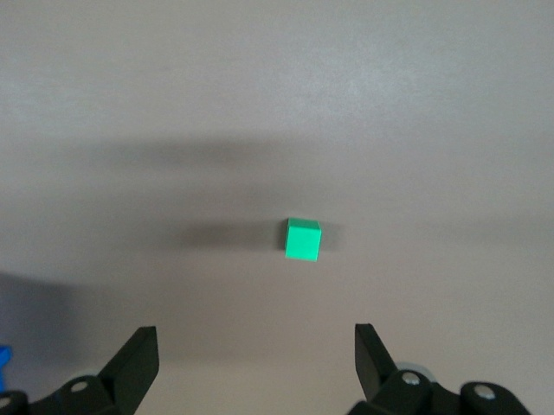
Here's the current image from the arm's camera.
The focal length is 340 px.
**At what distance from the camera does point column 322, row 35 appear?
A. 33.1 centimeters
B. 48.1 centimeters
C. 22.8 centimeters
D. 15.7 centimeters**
A

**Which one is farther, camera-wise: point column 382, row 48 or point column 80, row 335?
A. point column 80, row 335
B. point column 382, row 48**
A

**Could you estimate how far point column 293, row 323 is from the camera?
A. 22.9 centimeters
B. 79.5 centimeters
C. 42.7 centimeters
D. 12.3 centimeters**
C

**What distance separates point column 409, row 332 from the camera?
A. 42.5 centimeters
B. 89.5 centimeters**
A

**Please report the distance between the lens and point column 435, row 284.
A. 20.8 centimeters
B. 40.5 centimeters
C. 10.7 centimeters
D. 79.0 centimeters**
B

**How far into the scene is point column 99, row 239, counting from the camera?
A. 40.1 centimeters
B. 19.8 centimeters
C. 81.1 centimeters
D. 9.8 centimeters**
A

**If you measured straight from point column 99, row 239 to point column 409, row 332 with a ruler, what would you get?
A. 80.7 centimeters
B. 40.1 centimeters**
B

